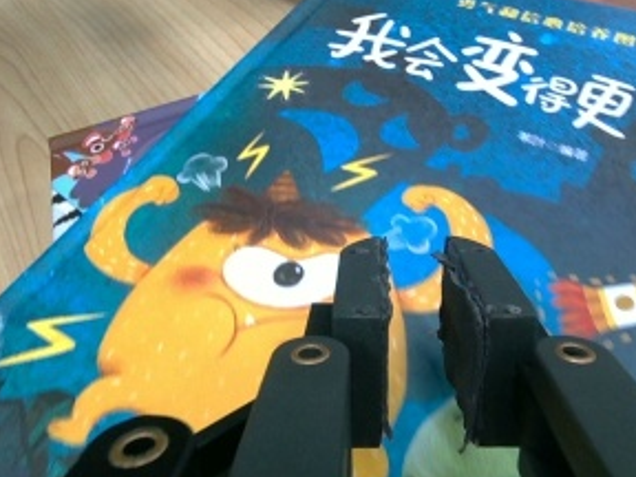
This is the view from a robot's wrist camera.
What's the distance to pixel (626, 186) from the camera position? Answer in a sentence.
Pixel (626, 186) sits about 13.5 cm away.
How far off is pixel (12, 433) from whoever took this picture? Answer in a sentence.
That's 12.3 cm.
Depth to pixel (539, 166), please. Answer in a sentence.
It's 14.4 cm away.
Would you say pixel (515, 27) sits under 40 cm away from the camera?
Yep.
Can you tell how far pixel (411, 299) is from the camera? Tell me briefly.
12.6 cm from the camera.
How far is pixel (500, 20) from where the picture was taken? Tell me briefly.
19.0 cm or so.
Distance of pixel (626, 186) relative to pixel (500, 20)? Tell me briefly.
Just about 9.3 cm.
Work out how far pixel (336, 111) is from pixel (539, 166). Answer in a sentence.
It comes to 7.2 cm.
